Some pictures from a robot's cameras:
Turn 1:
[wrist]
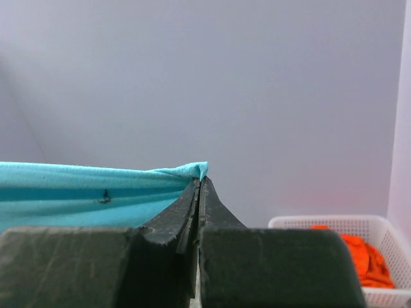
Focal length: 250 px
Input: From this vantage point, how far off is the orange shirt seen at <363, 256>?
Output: I'd estimate 702mm.
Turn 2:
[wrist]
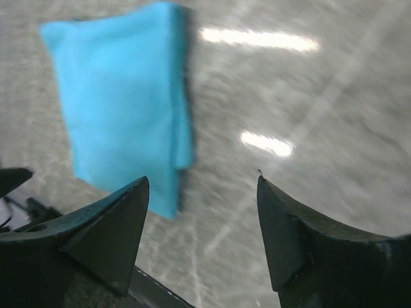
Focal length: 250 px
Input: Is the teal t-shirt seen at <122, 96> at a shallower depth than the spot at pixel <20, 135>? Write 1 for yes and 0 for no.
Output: 1
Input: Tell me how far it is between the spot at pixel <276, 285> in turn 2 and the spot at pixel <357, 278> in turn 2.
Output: I'd say 60mm.
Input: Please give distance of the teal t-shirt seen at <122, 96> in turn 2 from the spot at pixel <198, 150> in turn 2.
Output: 112mm
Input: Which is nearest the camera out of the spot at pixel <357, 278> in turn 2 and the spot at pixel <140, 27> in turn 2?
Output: The spot at pixel <357, 278> in turn 2, by the look of it.
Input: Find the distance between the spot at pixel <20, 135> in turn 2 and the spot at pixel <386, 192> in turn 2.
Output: That's roughly 633mm.
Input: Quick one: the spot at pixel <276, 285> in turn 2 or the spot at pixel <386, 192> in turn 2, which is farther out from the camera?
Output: That's the spot at pixel <386, 192> in turn 2.
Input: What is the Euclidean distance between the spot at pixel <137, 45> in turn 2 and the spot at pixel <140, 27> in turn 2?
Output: It comes to 18mm.
